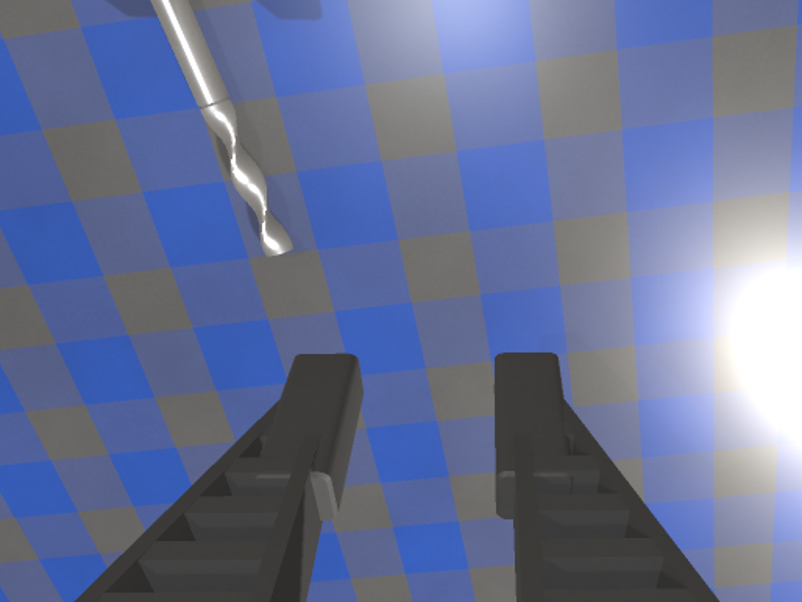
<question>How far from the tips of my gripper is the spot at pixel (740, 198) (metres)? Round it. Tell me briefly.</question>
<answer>The gap is 0.10 m.</answer>
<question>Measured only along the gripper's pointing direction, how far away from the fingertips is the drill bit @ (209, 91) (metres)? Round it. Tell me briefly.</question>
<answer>Approx. 0.07 m.</answer>
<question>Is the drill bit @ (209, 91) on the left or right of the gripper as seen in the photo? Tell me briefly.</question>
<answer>The drill bit @ (209, 91)? left.</answer>
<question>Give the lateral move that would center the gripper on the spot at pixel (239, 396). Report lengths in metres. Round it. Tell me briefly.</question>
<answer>Best guess: 0.07 m to the left.</answer>
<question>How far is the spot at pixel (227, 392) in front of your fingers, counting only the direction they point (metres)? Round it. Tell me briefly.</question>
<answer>That'd be 0.06 m.</answer>
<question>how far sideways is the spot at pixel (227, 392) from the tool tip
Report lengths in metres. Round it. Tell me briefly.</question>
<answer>About 0.07 m to the left.</answer>
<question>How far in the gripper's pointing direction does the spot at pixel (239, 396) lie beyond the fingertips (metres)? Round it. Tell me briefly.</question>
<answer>0.06 m or so.</answer>
